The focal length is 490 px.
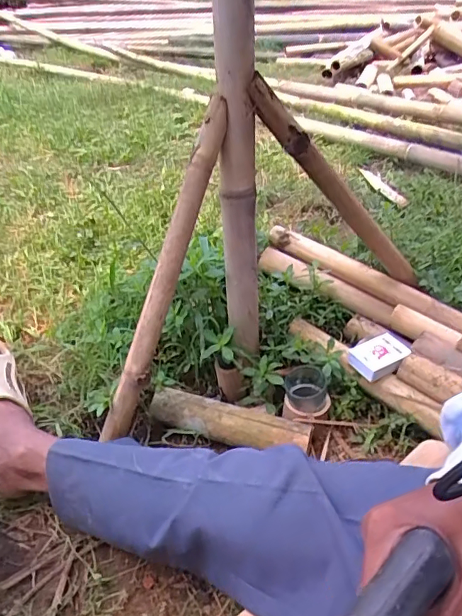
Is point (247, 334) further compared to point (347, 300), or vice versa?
point (347, 300)

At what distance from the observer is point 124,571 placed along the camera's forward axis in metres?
0.662

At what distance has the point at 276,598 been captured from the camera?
481 millimetres

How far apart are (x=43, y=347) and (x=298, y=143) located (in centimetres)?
58.4

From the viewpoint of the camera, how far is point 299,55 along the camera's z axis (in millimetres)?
2470

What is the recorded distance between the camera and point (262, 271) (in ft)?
3.431

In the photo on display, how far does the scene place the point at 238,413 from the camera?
31.90 inches

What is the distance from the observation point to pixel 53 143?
1.703 meters

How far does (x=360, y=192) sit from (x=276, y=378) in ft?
2.499

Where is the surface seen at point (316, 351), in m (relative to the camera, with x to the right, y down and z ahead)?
(0.152, 0.077, 0.861)

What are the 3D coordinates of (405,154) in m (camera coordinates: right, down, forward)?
(0.554, -0.488, 1.543)

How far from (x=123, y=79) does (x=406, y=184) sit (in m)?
1.483

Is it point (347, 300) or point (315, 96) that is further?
point (315, 96)

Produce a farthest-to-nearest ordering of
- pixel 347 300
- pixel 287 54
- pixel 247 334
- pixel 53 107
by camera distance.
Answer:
1. pixel 287 54
2. pixel 53 107
3. pixel 347 300
4. pixel 247 334

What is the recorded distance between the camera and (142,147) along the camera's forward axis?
164.2cm

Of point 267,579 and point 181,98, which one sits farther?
point 181,98

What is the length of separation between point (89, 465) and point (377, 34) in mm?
2550

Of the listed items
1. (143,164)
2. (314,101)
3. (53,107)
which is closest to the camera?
(143,164)

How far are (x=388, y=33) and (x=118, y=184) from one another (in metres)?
1.782

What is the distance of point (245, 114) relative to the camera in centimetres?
68.2

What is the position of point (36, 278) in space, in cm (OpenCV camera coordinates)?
(-42.9, -6.5, 107.5)

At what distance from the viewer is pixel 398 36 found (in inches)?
93.35

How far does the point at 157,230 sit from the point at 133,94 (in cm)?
119.0
